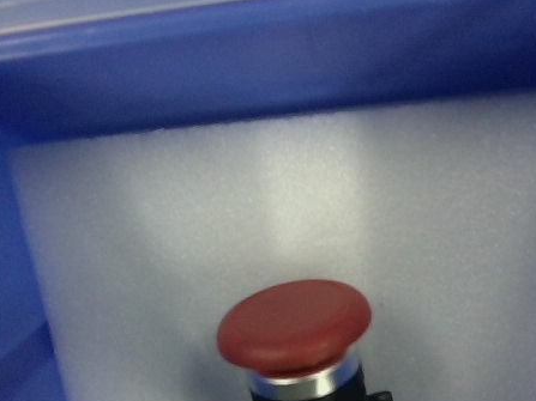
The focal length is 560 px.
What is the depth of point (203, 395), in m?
0.170
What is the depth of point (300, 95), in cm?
13.9
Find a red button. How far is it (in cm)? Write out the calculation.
Position in the image: (294, 329)
Endpoints: (219, 341), (370, 316)
Size in pixels = √((370 - 219)² + (341 - 316)²) = 153 px
Real size ≈ 3.8 cm
Distance from the camera = focal length · real size / size in pixels = 560 · 3.8 / 153 = 13.9 cm
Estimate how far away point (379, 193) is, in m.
0.148
